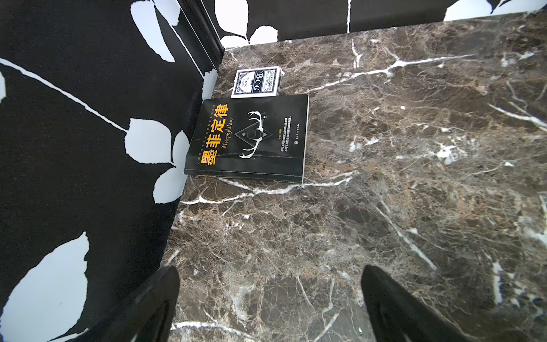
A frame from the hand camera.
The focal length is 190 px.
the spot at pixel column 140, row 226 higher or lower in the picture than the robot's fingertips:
higher
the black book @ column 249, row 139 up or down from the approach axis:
down
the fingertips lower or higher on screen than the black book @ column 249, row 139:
lower
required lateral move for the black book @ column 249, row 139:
left
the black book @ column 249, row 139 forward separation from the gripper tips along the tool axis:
0.249 m
